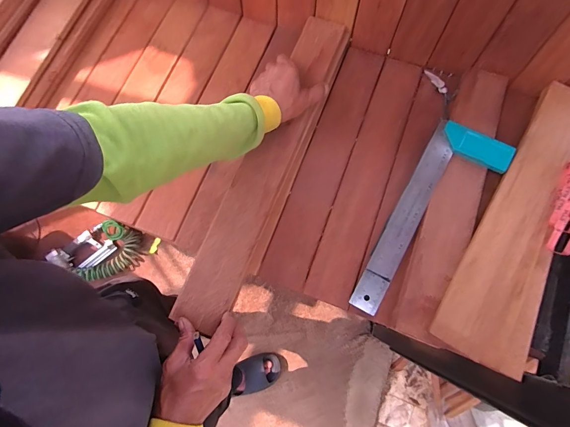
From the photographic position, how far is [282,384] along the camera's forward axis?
116.6 cm

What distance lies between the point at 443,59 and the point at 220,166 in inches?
15.56

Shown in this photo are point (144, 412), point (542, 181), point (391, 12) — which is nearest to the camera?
point (144, 412)

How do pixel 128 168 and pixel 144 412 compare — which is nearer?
pixel 128 168

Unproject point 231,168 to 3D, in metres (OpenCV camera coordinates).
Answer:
(-0.084, -0.070, 0.505)

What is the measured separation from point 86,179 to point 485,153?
48.8 centimetres

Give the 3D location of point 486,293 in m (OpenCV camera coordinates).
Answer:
(0.252, 0.100, 0.404)

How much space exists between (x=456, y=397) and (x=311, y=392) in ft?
1.599

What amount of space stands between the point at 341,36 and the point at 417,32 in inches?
4.54

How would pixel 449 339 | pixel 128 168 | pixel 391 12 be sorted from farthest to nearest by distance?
1. pixel 391 12
2. pixel 449 339
3. pixel 128 168

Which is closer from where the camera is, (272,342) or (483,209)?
(483,209)

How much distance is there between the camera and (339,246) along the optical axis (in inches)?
18.34

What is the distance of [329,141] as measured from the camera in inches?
20.10

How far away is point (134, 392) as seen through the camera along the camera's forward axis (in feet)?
1.038

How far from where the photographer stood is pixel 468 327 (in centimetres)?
39.0

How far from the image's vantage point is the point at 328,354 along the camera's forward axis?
1.190 metres

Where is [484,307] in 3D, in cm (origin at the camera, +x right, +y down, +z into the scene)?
(24.6, 11.5, 39.8)

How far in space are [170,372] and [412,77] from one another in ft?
1.825

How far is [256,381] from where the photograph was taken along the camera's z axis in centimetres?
114.2

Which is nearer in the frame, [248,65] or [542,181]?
[542,181]

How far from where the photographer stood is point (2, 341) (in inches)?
8.06

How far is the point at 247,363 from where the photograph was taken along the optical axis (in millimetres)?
1164

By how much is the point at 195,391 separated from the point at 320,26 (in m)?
0.552
